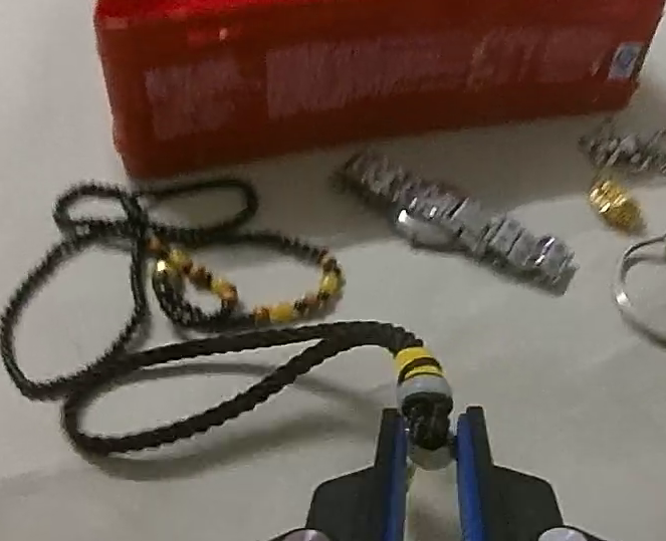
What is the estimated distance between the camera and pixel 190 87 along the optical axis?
0.211m

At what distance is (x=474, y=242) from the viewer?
206 mm

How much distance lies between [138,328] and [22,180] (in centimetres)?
10.1

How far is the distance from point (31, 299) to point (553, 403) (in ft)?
0.565

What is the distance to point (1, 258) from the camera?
8.10 inches

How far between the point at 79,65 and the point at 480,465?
11.28 inches

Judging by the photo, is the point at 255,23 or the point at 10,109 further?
the point at 10,109

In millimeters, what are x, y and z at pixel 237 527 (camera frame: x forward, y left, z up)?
(146, 26, -65)

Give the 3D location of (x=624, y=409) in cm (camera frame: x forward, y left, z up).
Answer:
(16.7, -8.6, -4.2)

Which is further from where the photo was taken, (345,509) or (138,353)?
(138,353)

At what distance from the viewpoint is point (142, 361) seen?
0.177 meters

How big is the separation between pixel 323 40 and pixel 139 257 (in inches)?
3.91

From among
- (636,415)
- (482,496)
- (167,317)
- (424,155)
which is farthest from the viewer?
(424,155)

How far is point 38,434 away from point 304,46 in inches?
6.11

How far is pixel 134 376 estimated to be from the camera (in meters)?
0.175

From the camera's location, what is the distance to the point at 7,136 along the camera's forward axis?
0.254m

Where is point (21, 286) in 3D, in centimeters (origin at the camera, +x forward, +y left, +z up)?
(19.5, 10.9, -0.6)

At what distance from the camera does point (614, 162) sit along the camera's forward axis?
24.5 cm

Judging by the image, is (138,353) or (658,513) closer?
(658,513)

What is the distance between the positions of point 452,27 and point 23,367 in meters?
0.193

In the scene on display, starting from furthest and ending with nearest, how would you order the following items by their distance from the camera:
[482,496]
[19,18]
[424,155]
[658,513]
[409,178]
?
[19,18], [424,155], [409,178], [658,513], [482,496]

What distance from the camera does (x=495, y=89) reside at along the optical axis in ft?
0.810

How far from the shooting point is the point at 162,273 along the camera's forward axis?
196mm
